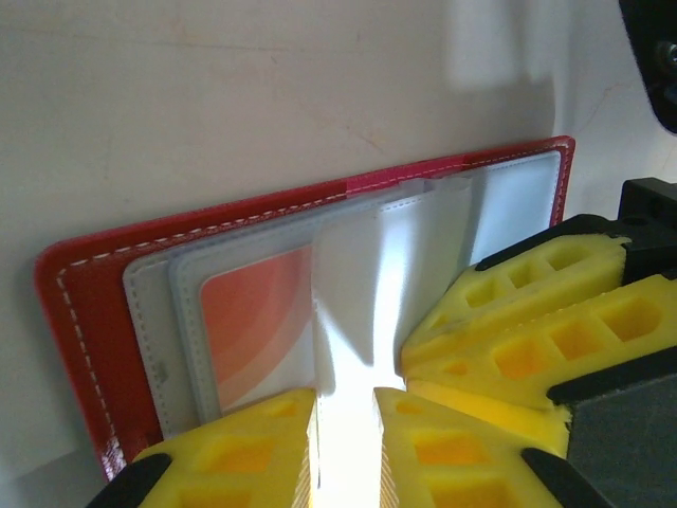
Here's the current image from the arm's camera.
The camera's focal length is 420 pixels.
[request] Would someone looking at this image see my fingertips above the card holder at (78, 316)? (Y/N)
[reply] N.
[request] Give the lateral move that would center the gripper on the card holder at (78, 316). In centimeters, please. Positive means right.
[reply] -4.2
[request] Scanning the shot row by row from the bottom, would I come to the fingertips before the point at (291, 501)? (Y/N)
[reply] N.
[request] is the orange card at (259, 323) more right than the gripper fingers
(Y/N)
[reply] N.
